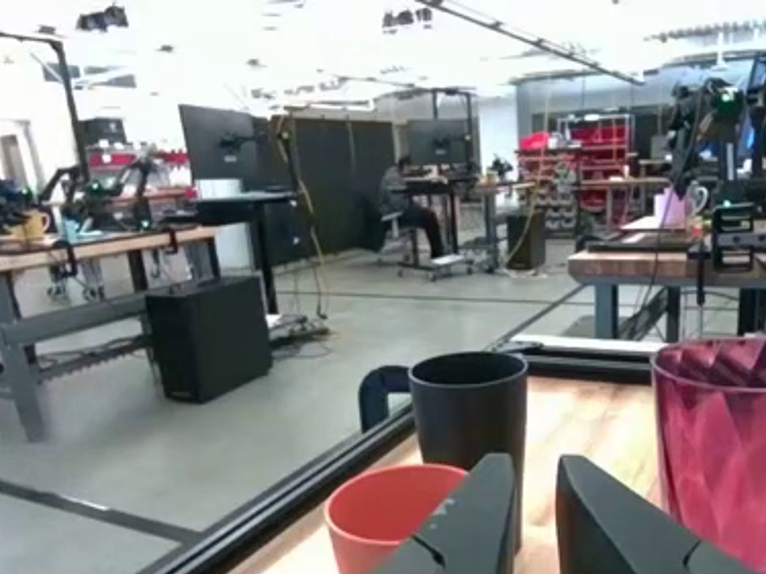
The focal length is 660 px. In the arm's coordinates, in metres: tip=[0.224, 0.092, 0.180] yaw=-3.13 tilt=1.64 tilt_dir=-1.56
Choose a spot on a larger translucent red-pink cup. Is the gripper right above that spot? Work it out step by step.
Larger translucent red-pink cup: pixel (762, 405)
Spot straight below the gripper: below the picture
Gap right in the picture ≈ 0.104 m
Gap up in the picture ≈ 0.166 m
Picture right, in the arm's axes = (cos(yaw), sin(yaw)) = (cos(-3.13), sin(-3.13)) = (-1.000, -0.012)
Picture up, in the arm's axes = (-sin(yaw), cos(yaw)) = (0.012, -1.000)
Move = gap right × picture right + gap up × picture up = 0.104 × (-1.000, -0.012) + 0.166 × (0.012, -1.000) = (-0.102, -0.167) m
Target = tip + move = (0.224, 0.092) + (-0.102, -0.167) = (0.122, -0.075) m
Distance to move = √((-0.102)² + (-0.167)²) = 0.196 m
Lined up (within 0.02 m)? 0.196 ≥ 0.02, so no
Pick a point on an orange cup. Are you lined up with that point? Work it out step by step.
Orange cup: pixel (383, 503)
Spot straight below the gripper: below the picture
Gap right in the picture ≈ -0.072 m
Gap up in the picture ≈ 0.215 m
Picture right, in the arm's axes = (cos(yaw), sin(yaw)) = (cos(-3.13), sin(-3.13)) = (-1.000, -0.012)
Picture up, in the arm's axes = (-sin(yaw), cos(yaw)) = (0.012, -1.000)
Move = gap right × picture right + gap up × picture up = -0.072 × (-1.000, -0.012) + 0.215 × (0.012, -1.000) = (0.075, -0.214) m
Target = tip + move = (0.224, 0.092) + (0.075, -0.214) = (0.299, -0.122) m
Distance to move = √(0.075² + (-0.214)²) = 0.227 m
Lined up (within 0.02 m)? 0.227 ≥ 0.02, so no
